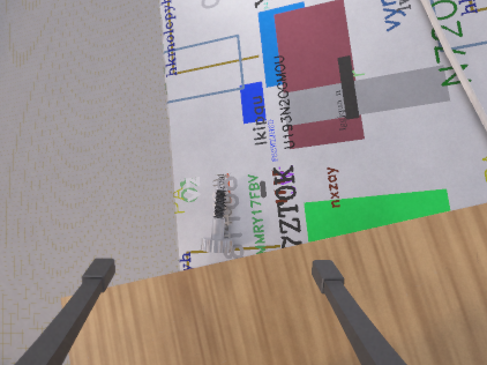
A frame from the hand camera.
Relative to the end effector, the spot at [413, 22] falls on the right.
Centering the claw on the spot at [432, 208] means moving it 12.1cm to the right and 1.3cm up.
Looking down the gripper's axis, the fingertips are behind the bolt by 5.4cm.
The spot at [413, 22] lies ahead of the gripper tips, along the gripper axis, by 7.8cm.
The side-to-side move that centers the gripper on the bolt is 0.2cm to the right.
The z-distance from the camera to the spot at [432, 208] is 19.0cm.
